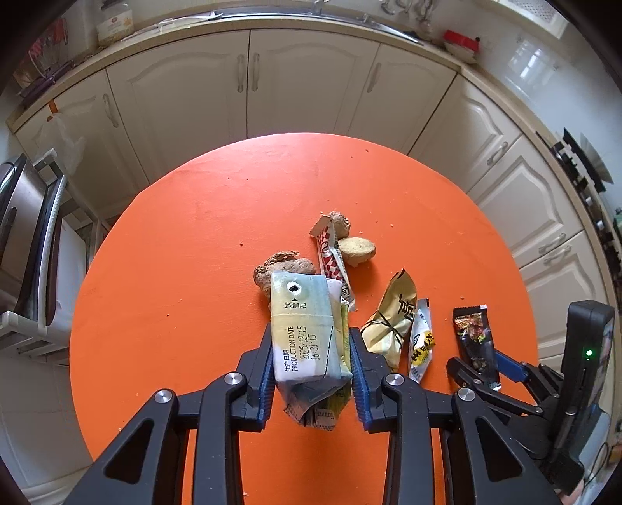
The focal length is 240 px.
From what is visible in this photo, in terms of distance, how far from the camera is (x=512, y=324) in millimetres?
242

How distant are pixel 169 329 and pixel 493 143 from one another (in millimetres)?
1097

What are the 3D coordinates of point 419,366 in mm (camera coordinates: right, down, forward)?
(87, 77, 176)

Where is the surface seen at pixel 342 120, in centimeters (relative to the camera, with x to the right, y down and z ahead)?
(12.6, -59.1, 85.7)

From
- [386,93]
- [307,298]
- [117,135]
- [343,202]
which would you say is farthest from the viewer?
[386,93]

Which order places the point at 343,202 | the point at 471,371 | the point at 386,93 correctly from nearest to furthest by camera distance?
the point at 471,371
the point at 343,202
the point at 386,93

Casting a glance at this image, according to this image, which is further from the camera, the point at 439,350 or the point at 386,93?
the point at 386,93

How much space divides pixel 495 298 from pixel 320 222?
0.787 feet

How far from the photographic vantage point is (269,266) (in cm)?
18.6

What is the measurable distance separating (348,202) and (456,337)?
0.608 ft

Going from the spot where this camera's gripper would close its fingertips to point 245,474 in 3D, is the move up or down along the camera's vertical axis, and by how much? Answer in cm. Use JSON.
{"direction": "down", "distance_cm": 13.0}

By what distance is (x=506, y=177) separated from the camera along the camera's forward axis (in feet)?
2.21

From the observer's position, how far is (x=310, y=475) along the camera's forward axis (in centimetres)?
15.2

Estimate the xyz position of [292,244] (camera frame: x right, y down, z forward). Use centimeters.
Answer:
(-1.7, -2.3, 22.9)

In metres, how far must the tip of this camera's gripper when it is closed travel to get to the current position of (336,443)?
0.11

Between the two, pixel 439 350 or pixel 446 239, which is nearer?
pixel 439 350

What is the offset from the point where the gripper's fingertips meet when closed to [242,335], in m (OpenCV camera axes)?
(-0.054, 0.017, 0.060)

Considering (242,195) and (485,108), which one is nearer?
(242,195)

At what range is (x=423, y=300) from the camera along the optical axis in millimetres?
199

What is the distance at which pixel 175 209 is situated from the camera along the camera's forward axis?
223 mm

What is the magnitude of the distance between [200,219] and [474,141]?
105.5 cm

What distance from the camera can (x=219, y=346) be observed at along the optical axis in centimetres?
18.3

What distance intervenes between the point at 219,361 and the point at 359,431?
0.422ft

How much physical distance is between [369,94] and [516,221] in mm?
732

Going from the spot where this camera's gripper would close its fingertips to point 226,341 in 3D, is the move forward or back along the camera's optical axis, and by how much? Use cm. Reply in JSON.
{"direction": "forward", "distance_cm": 5.5}

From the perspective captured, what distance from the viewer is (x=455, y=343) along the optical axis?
21.8 cm

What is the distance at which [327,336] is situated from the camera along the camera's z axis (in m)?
0.09
